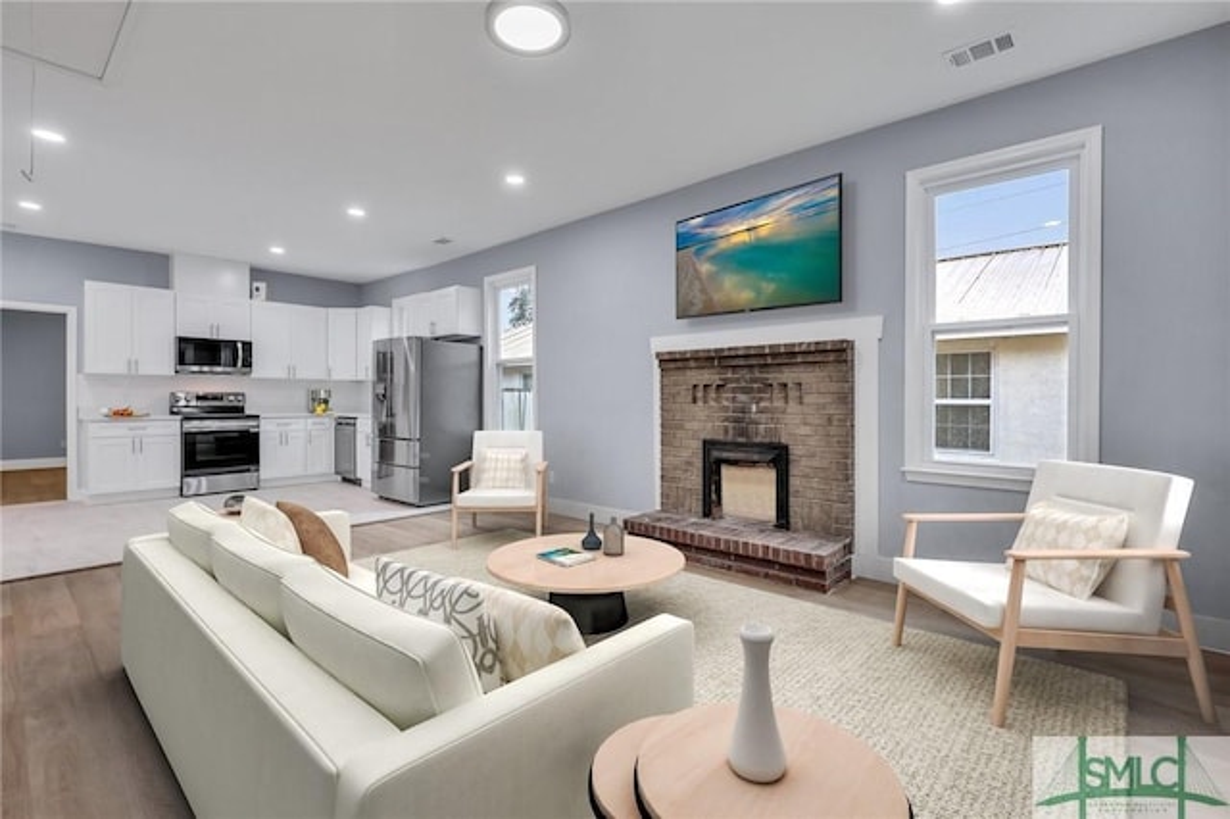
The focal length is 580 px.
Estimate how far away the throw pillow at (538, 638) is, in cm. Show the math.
Edge pixels: (479, 583), (507, 683)
Physical span ≈ 22.6 cm
Span in pixels = √((507 - 479)² + (683 - 583)²) = 104 px
Distance = focal length · physical span / span in pixels = 580 · 22.6 / 104 = 126.0 cm
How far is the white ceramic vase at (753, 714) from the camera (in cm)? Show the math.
Edge pixels: (757, 625), (757, 784)
Physical span ≈ 27.0 cm
Span in pixels = 784 - 625 = 159 px
Distance = focal length · physical span / span in pixels = 580 · 27.0 / 159 = 98.5 cm
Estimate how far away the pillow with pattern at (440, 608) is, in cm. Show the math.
Edge pixels: (375, 563), (503, 679)
Physical span ≈ 38.4 cm
Span in pixels = √((503 - 375)² + (679 - 563)²) = 173 px
Distance = focal length · physical span / span in pixels = 580 · 38.4 / 173 = 128.7 cm
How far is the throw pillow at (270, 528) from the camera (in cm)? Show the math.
Edge pixels: (240, 508), (300, 542)
Physical span ≈ 24.0 cm
Span in pixels = √((300 - 240)² + (542 - 508)²) = 69 px
Distance = focal length · physical span / span in pixels = 580 · 24.0 / 69 = 201.7 cm
